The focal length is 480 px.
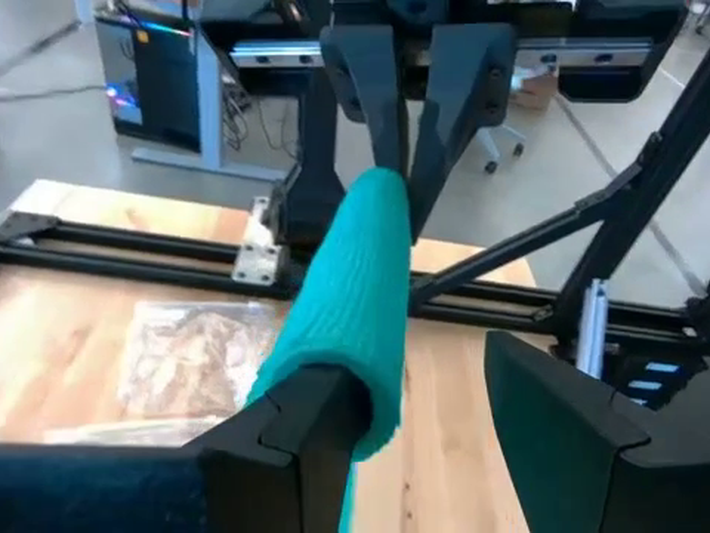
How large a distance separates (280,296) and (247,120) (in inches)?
89.70

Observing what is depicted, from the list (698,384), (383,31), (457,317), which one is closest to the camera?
(383,31)

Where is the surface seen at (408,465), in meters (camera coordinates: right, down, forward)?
(0.055, 0.203, 0.483)

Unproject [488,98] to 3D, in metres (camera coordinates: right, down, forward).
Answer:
(0.054, -0.067, 0.190)

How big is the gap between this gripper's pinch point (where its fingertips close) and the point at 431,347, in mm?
514

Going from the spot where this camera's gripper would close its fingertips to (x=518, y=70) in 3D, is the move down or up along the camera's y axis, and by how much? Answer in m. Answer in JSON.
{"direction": "up", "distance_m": 0.103}

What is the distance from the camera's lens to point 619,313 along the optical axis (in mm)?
696

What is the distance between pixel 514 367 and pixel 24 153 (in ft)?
8.28

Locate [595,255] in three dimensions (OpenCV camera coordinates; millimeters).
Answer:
(293, -13, 571)

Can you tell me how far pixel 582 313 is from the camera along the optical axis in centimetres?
61.2

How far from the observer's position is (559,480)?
69 millimetres

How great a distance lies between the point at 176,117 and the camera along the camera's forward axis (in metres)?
2.23

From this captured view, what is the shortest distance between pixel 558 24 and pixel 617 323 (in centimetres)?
62.6

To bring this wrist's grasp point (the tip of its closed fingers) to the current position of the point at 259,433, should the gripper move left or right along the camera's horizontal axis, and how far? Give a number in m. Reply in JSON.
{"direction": "left", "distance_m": 0.027}

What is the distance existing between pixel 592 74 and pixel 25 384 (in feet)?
1.80

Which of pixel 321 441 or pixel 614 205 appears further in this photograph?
pixel 614 205

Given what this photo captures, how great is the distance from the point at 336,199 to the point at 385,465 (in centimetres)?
28.5

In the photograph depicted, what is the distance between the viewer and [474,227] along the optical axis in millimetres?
2304

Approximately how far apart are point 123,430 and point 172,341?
11.0 centimetres

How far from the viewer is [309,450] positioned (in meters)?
0.06

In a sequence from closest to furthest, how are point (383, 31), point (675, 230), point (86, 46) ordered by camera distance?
1. point (383, 31)
2. point (675, 230)
3. point (86, 46)

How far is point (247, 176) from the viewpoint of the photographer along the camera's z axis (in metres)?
2.27

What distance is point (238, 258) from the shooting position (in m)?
0.64

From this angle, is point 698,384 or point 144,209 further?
point 698,384

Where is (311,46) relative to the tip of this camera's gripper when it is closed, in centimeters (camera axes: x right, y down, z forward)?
(-3.3, -11.3, 9.5)

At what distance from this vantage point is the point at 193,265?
2.086 ft

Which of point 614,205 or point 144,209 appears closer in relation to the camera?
point 614,205
